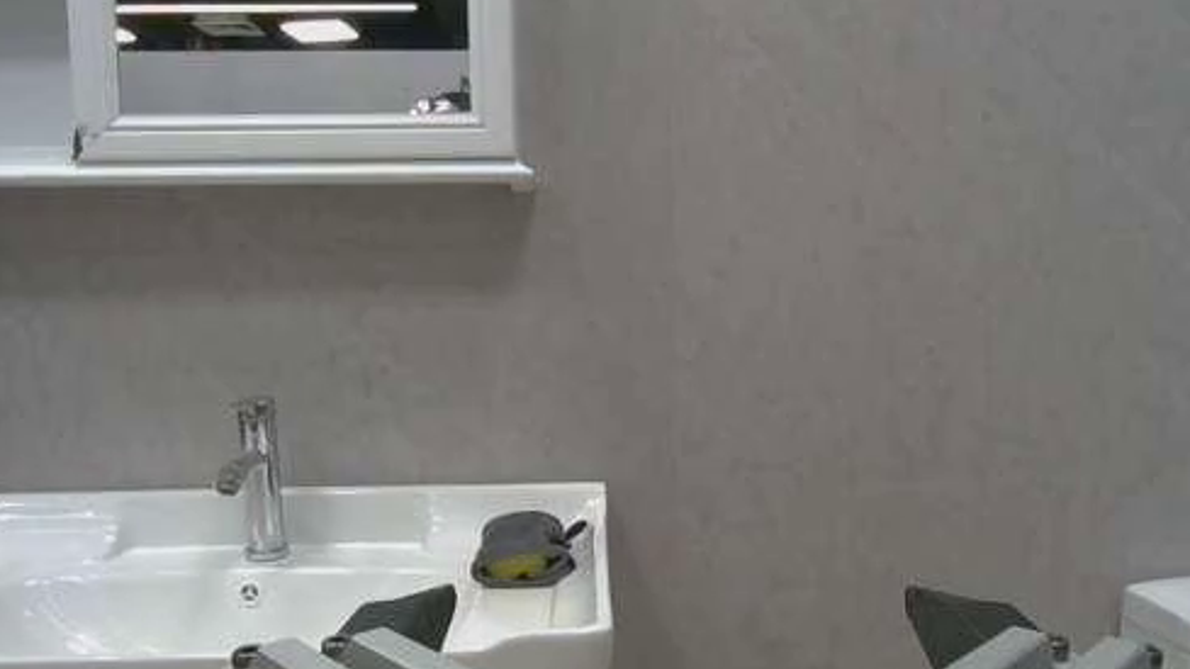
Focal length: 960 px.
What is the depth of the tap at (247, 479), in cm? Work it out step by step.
True span ≈ 18.5 cm
Edge pixels: (241, 400), (255, 560)
Span in the image = √((255 - 241)² + (560 - 400)²) = 161 px
Depth = focal length × true span / span in the image = 960 × 18.5 / 161 = 110.3 cm
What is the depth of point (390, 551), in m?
1.123
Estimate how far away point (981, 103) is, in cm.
108.3
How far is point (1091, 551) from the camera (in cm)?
115.4
